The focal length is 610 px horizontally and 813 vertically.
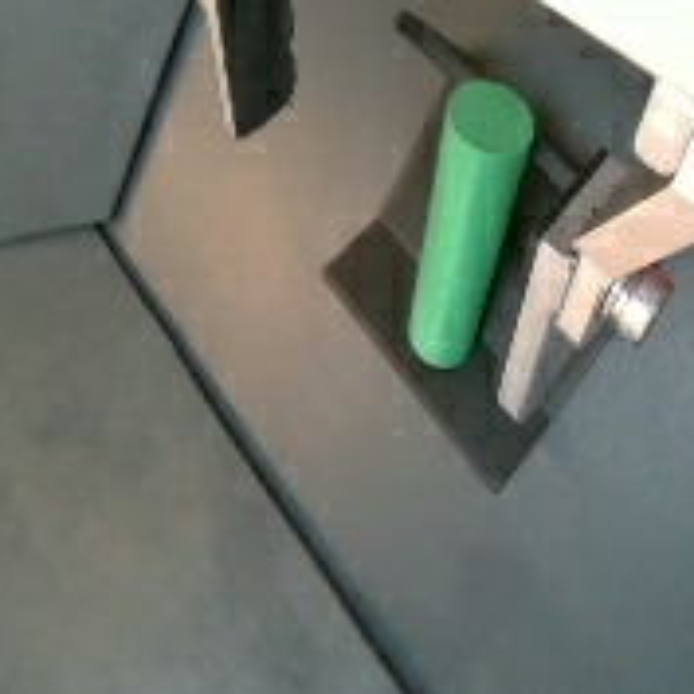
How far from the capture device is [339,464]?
0.366 metres

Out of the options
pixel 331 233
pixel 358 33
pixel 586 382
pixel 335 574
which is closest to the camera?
pixel 586 382

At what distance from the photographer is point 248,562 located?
0.371 m

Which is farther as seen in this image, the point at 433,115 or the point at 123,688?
the point at 123,688

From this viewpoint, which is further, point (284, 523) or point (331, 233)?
point (284, 523)

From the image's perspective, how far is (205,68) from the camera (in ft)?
1.271

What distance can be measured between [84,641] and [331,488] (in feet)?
0.519

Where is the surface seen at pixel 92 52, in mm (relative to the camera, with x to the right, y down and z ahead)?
(-162, -141, 387)

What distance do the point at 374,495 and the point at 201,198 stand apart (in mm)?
183

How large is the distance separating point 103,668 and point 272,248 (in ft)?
0.682

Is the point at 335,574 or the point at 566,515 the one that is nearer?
the point at 566,515

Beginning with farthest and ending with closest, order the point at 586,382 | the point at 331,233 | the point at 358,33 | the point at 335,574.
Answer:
the point at 335,574
the point at 331,233
the point at 358,33
the point at 586,382

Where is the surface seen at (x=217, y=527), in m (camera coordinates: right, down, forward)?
(-0.080, 0.083, 0.378)

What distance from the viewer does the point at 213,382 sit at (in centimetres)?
41.2

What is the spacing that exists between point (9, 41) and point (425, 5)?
26.1cm

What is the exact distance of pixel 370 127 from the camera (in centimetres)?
33.3

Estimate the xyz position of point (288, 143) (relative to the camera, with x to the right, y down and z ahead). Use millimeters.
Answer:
(-35, -91, 361)

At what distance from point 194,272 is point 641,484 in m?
0.284

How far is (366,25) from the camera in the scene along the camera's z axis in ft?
1.075

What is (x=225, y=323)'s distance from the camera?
401 millimetres

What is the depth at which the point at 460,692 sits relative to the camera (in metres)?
0.340

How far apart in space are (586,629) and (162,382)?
279mm

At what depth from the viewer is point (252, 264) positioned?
38.4 centimetres
